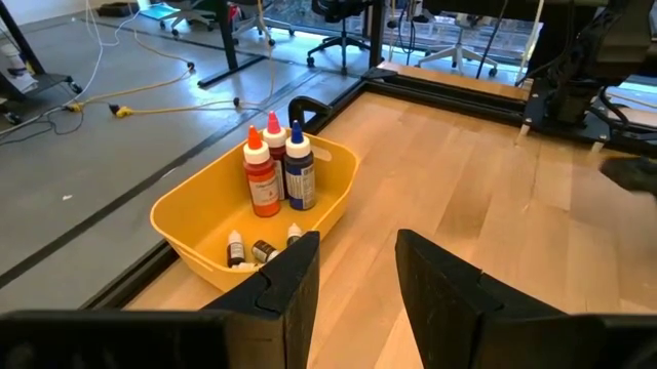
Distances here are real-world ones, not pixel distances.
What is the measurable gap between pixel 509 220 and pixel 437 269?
1.284 feet

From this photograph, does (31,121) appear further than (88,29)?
No

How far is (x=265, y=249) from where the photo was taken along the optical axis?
1.187ft

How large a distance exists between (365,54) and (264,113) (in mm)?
1429

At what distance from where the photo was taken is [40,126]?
7.619 feet

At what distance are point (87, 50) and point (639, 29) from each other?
442.0cm

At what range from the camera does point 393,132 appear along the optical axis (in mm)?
569

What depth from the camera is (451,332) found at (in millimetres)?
69

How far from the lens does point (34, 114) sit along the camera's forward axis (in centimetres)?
245.8

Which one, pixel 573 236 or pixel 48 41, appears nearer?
pixel 573 236

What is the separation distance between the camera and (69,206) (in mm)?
1698

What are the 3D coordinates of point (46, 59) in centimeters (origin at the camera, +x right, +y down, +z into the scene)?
(-280.9, -125.8, 324.1)

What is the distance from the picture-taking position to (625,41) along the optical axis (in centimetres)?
42.4

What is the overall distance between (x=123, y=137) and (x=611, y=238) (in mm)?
2519

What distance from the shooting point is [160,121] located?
235.0cm

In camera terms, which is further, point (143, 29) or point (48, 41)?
point (143, 29)

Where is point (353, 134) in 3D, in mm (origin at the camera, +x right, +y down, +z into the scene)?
(38, -90, 567)
